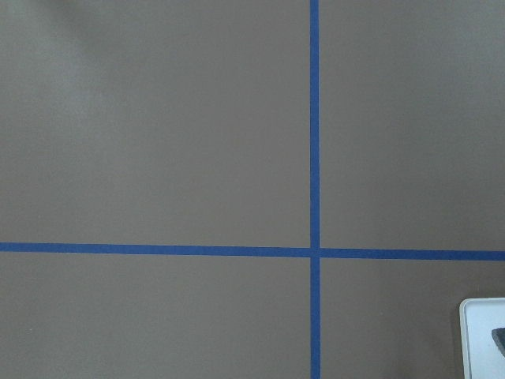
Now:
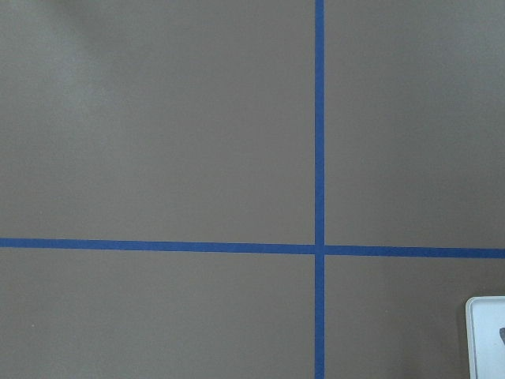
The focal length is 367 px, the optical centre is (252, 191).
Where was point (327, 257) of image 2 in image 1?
[322, 260]
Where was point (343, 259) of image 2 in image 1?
[338, 262]
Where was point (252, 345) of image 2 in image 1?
[248, 347]
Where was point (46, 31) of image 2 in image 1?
[44, 37]
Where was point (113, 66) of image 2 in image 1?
[110, 72]
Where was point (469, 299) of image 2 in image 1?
[463, 301]
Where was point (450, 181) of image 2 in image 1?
[443, 184]
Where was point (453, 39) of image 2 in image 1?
[446, 44]
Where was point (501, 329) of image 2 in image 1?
[493, 330]
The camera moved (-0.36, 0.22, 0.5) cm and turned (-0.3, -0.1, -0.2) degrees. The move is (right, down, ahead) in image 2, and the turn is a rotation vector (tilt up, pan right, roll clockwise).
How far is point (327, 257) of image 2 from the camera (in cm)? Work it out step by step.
In image 1: (322, 260)
Lens distortion: small
Corrected for the turn = (322, 260) rotated by (0.3, 0.1, 0.2) degrees = (322, 258)
Parallax in x = 322 − 327 = -5 px, too small to triangulate
Depth by eye ≈ 39.0 cm
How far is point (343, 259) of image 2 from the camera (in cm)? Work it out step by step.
In image 1: (338, 262)
Lens distortion: small
Corrected for the turn = (338, 262) rotated by (0.3, 0.1, 0.2) degrees = (338, 260)
Parallax in x = 338 − 343 = -5 px, too small to triangulate
Depth by eye ≈ 38.9 cm
